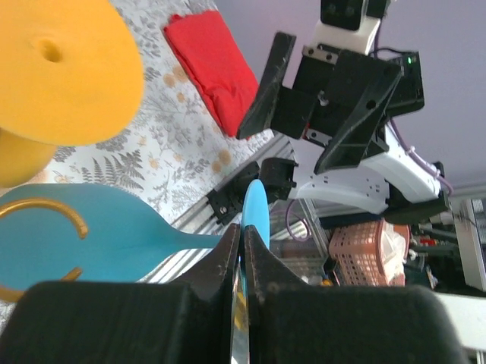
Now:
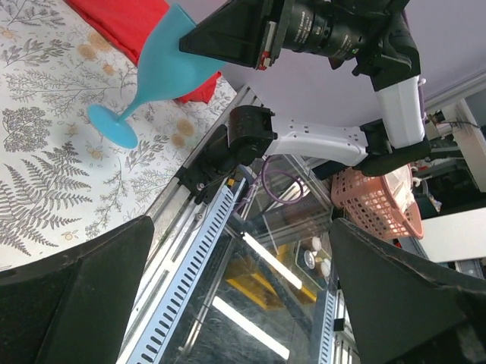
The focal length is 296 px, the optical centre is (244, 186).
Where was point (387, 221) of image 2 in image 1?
[372, 283]
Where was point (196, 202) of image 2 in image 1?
[216, 222]
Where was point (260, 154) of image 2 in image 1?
[282, 198]
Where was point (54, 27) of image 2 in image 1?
[152, 57]
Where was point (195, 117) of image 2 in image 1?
[235, 149]
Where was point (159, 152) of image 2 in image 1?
[199, 173]
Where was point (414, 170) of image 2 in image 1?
[412, 243]
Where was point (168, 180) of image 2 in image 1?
[200, 197]
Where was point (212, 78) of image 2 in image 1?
hidden
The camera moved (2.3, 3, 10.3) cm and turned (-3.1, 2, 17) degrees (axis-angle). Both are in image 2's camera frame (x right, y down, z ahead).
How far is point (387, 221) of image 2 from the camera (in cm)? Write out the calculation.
Same point in image 1: (372, 283)
Lens distortion: small
Without the rotation = (372, 283) rotated by (3.1, -2, -17) degrees = (378, 226)
Disparity in x = 378 − 387 = -9 px, too small to triangulate
Estimated depth ≈ 86.8 cm
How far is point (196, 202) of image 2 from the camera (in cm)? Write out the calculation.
Same point in image 1: (216, 222)
Lens distortion: small
Without the rotation = (216, 222) rotated by (3.1, -2, -17) degrees = (215, 214)
Disparity in x = 215 − 196 = 19 px
Pixels from centre = 215 − 244 = -29 px
Depth = (focal length × move right − pixels from centre × move ahead) / disparity = (296 × 2.3 − (-29) × 10.3) / 19 = (680.8 − (-298.7)) / 19 = 979.5 / 19 = 51.6 cm
